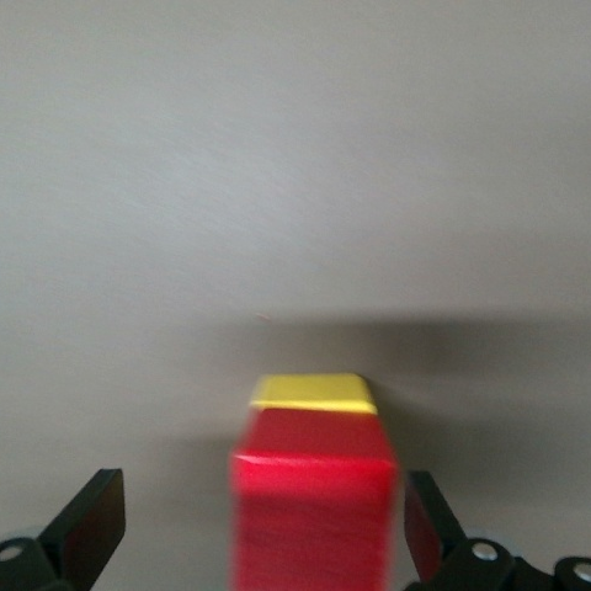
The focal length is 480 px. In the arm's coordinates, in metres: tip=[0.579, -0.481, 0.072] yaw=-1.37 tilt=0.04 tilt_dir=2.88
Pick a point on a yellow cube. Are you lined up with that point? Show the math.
Yellow cube: pixel (313, 392)
Going straight down, the gripper lands at: (265, 481)
Offset right in the picture ≈ 0.017 m
Offset up in the picture ≈ 0.014 m
Picture right, in the arm's axes = (cos(yaw), sin(yaw)) = (cos(-1.37), sin(-1.37)) = (0.199, -0.980)
Picture up, in the arm's axes = (-sin(yaw), cos(yaw)) = (0.980, 0.199)
Move = offset right * picture right + offset up * picture up = 0.017 * (0.199, -0.980) + 0.014 * (0.980, 0.199) = (0.017, -0.014) m
New position = tip + move = (0.579, -0.481) + (0.017, -0.014) = (0.596, -0.495) m
Distance to move = sqrt(0.017^2 + (-0.014)^2) = 0.022 m
Lined up (within 0.02 m)? 0.022 >= 0.02, so no
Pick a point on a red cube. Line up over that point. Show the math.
Red cube: pixel (313, 510)
Going straight down, the gripper lands at: (265, 481)
Offset right in the picture ≈ 0.015 m
Offset up in the picture ≈ -0.004 m
Picture right, in the arm's axes = (cos(yaw), sin(yaw)) = (cos(-1.37), sin(-1.37)) = (0.199, -0.980)
Picture up, in the arm's axes = (-sin(yaw), cos(yaw)) = (0.980, 0.199)
Move = offset right * picture right + offset up * picture up = 0.015 * (0.199, -0.980) + (-0.004) * (0.980, 0.199) = (-0.001, -0.015) m
New position = tip + move = (0.579, -0.481) + (-0.001, -0.015) = (0.578, -0.496) m
Distance to move = sqrt((-0.001)^2 + (-0.015)^2) = 0.015 m
Lined up before moving (within 0.02 m)? 0.015 < 0.02, so yes
